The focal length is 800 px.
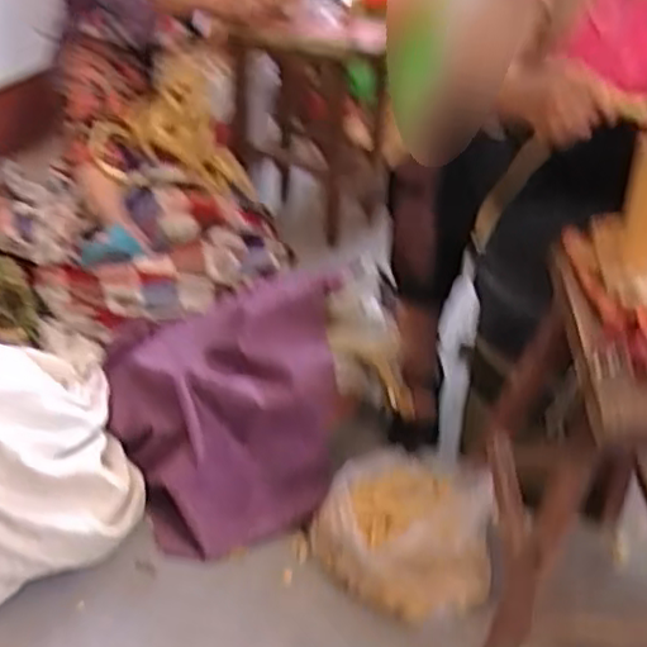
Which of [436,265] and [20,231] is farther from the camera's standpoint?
[20,231]

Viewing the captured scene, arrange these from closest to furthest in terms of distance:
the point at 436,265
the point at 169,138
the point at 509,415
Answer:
the point at 509,415
the point at 436,265
the point at 169,138

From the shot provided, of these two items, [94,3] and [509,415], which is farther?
[94,3]

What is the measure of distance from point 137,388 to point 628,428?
30.82 inches

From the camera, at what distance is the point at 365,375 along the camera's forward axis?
1245 mm

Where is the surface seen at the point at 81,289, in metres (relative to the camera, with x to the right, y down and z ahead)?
(-0.483, -0.058, 1.617)

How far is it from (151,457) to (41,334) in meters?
0.50

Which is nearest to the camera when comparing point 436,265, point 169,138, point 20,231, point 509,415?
point 509,415

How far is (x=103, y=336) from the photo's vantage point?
160.4cm

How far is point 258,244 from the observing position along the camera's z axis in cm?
185.3

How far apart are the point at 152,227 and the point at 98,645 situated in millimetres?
1102

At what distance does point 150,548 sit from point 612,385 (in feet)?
2.23

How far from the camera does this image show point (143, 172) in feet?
6.31

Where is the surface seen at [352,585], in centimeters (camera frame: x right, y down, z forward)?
(3.9, 35.7, 104.0)

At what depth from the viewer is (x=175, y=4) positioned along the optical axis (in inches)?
84.40

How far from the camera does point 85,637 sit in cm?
101.3

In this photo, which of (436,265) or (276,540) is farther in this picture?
(436,265)

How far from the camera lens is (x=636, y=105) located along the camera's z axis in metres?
1.00

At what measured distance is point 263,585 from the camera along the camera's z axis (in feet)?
3.51

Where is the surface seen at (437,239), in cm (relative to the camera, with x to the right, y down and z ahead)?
(17.7, -12.0, 132.1)

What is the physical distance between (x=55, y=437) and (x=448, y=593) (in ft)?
1.83

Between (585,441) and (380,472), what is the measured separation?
0.43 m

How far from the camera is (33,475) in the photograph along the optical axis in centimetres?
96.6
